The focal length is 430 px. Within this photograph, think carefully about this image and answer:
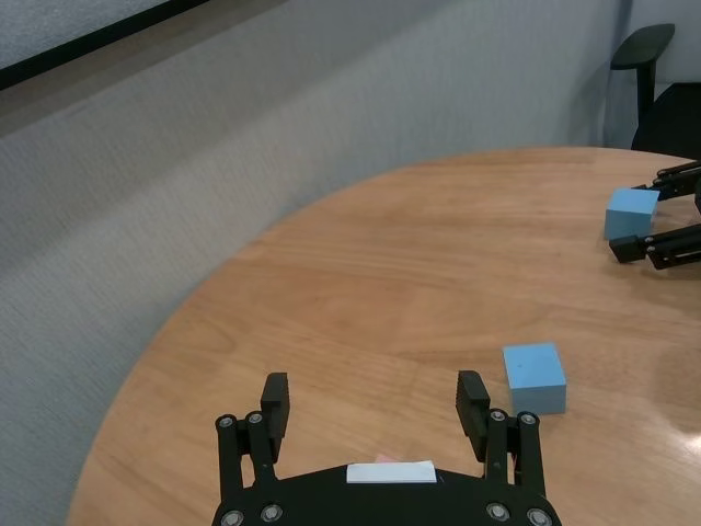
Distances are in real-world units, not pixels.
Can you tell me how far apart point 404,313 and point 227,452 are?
0.236 metres

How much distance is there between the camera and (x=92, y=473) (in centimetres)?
32.6

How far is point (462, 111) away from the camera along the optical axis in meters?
0.742

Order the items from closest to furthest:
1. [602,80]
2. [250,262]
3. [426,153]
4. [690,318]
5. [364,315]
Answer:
[690,318] < [364,315] < [250,262] < [426,153] < [602,80]

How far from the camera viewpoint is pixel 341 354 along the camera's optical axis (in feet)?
1.121

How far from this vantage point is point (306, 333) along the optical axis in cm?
37.1

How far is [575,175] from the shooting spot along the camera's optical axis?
0.421 m

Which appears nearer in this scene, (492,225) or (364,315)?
(364,315)

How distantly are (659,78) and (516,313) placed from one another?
116.3 centimetres

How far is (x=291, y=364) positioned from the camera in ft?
1.146

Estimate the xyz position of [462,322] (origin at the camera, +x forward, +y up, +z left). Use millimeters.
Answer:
(328, -42, -89)

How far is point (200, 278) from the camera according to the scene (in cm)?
48.7

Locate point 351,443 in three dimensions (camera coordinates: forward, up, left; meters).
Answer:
(0.281, -0.115, -0.004)

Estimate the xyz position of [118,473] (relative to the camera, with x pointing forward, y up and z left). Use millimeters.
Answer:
(319, -154, 170)

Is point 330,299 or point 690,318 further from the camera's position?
point 330,299

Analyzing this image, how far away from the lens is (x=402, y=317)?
13.84 inches

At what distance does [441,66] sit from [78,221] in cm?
55.8

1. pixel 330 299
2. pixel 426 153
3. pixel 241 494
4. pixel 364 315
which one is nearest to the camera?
pixel 241 494

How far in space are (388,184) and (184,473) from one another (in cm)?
36.7

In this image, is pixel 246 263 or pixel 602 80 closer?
pixel 246 263

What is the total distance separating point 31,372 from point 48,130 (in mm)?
218

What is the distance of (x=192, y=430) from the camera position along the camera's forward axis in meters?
0.329

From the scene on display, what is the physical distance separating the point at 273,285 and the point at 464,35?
53.9 cm
